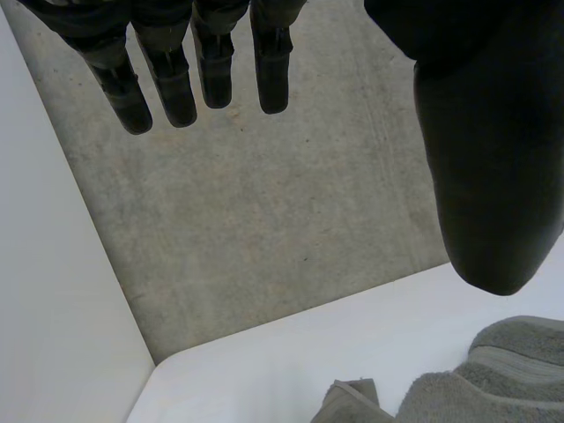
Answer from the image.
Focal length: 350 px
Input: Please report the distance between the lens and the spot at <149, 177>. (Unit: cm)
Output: It's roughly 64.5 cm from the lens.
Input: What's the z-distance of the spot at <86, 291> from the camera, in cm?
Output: 56.4 cm, roughly.
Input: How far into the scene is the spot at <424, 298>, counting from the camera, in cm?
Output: That's 60.7 cm.
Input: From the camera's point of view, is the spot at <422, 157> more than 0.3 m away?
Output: Yes.
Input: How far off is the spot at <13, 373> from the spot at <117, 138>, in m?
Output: Approximately 0.400 m.
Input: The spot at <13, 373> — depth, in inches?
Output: 15.4 in from the camera.
